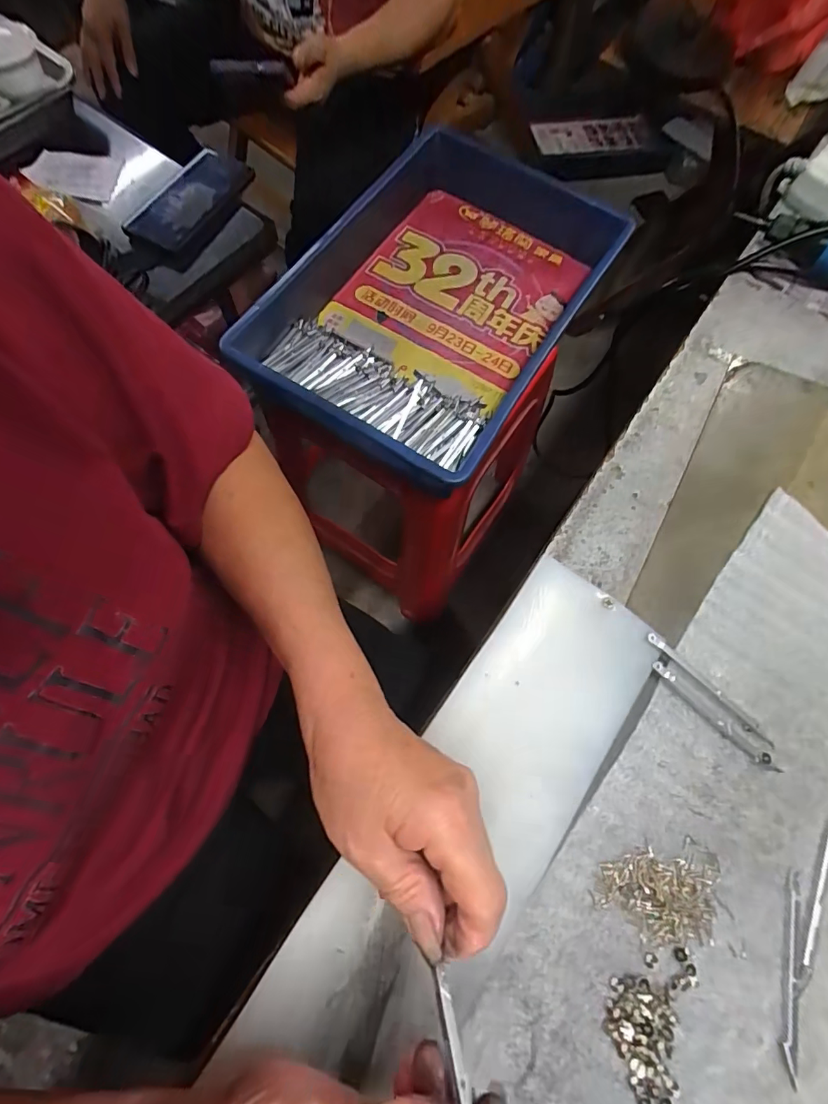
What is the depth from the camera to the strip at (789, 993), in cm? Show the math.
Edge pixels: (792, 872), (789, 1083)
True size across the line of sight ~ 11.1 cm
Size in pixels = sqrt((792 - 789)**2 + (1083 - 872)**2) = 211 px
Focal length ~ 480 px
Distance = focal length * true size / size in pixels = 480 * 11.1 / 211 = 25.3 cm
